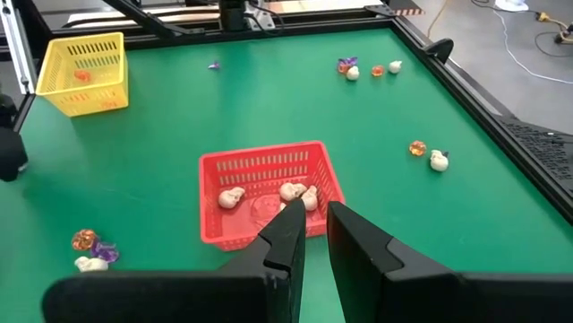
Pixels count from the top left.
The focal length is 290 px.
The lateral offset of the red tray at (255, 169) from the gripper fingertips is 5.5 cm left.
In the gripper's forward direction, the gap from the tips to the red tray measures 25.0 cm.
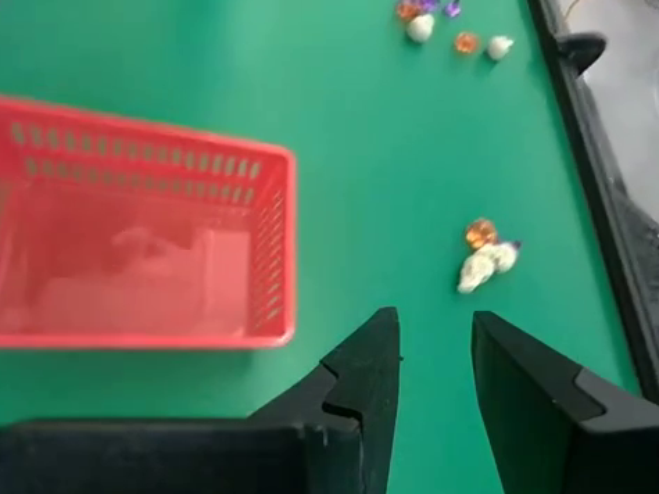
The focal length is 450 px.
The lateral offset of the small translucent orange pumpkin trinket at (480, 235) from the gripper fingertips is 5.8 cm right.
In the gripper's forward direction, the gap from the tips to the small translucent orange pumpkin trinket at (480, 235) measures 25.2 cm.
